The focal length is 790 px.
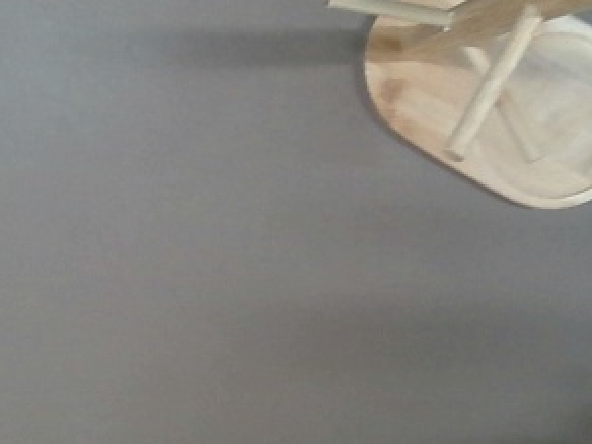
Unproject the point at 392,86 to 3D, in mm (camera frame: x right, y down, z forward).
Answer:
(69, -99, 580)

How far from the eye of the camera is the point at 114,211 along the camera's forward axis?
1.898 ft

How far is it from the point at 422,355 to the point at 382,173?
14.5cm

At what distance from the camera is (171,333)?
0.59 m

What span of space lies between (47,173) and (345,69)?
0.23 metres

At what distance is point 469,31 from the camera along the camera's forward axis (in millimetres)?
433

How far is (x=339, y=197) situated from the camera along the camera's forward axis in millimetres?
596

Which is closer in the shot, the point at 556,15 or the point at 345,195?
the point at 556,15

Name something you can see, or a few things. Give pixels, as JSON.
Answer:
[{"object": "rack", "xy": [530, 59]}]

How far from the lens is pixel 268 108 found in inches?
22.91

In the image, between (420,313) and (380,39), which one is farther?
(420,313)

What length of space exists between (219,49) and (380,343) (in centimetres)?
25.3

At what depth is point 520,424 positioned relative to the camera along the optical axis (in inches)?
24.88

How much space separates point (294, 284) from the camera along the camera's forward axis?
1.967 feet

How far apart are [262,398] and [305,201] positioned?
155 millimetres

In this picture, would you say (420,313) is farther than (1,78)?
Yes

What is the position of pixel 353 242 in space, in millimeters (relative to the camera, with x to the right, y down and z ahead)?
(43, 15, 601)

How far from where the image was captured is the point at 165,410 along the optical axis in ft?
1.97
